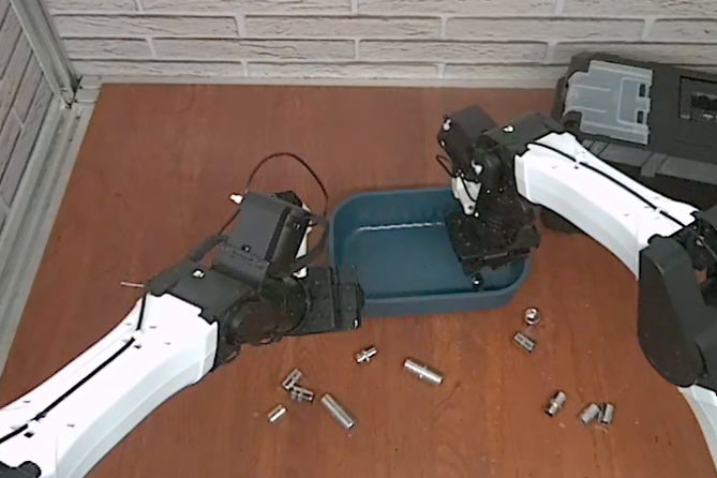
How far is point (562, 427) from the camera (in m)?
0.891
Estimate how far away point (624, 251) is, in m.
0.656
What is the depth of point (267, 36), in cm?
120.4
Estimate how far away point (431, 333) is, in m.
0.967
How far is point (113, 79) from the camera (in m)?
1.266
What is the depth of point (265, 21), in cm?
117.9
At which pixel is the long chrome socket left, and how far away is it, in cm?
(333, 406), 89.2 cm
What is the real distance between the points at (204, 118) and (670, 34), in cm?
73.1
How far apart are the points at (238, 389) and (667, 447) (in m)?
0.498
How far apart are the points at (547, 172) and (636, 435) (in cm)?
37.2
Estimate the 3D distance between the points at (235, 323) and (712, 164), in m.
0.601
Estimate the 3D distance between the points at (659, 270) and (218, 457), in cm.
54.9
